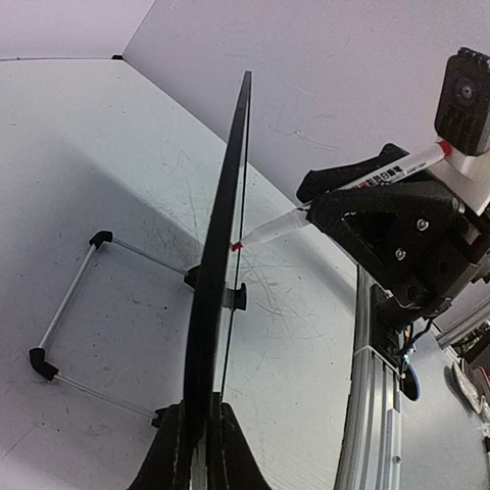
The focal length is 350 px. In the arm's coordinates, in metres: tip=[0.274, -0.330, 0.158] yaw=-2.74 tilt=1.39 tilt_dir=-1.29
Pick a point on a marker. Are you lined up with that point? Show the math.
Marker: at (409, 163)
Spot straight below the gripper: (70, 480)
Gap right in the picture: about 0.073 m
Gap up in the picture: about 0.106 m
Picture right, in the arm's axes = (cos(yaw), sin(yaw)) = (cos(-2.74), sin(-2.74)) = (-0.920, -0.391)
Picture up, in the arm's axes = (-sin(yaw), cos(yaw)) = (0.391, -0.920)
Move = gap right * picture right + gap up * picture up = 0.073 * (-0.920, -0.391) + 0.106 * (0.391, -0.920) = (-0.026, -0.126) m
Goal = tip + move = (0.274, -0.330) + (-0.026, -0.126) = (0.248, -0.456) m
Distance to move = sqrt((-0.026)^2 + (-0.126)^2) = 0.129 m
Lined up (within 0.02 m)? 0.129 >= 0.02, so no
